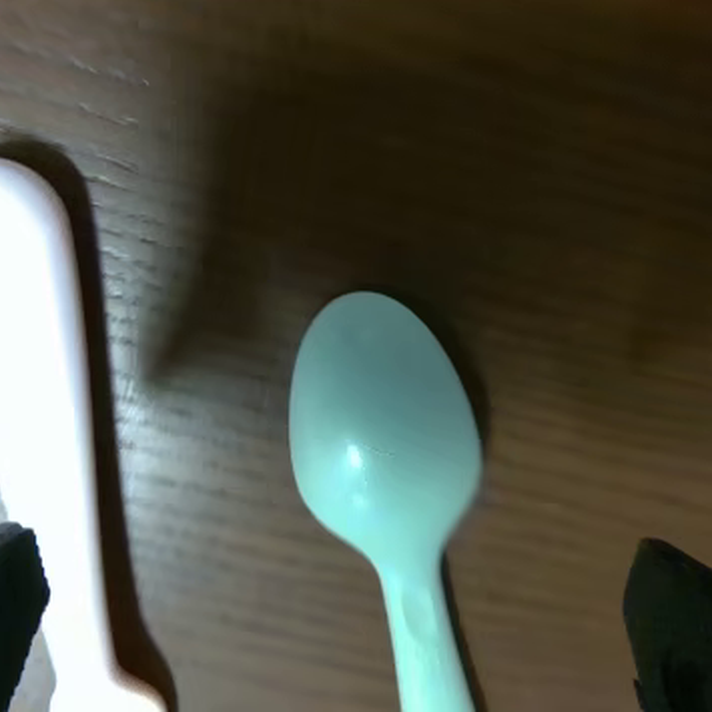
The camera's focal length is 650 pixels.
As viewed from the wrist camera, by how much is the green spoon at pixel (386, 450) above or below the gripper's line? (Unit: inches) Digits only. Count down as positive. -0.3
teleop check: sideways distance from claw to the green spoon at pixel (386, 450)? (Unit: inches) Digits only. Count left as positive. -0.4
